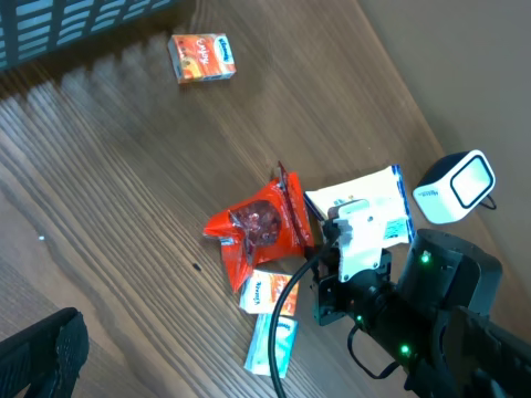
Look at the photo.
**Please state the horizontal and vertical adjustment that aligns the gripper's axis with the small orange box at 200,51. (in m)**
Left: 0.080 m, up: 0.043 m.

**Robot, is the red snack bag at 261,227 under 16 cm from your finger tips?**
No.

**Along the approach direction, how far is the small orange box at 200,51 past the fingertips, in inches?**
Approx. 15.8 in.

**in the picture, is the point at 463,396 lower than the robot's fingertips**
Yes.

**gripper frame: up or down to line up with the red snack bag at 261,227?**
Down.

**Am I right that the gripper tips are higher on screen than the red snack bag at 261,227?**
No.

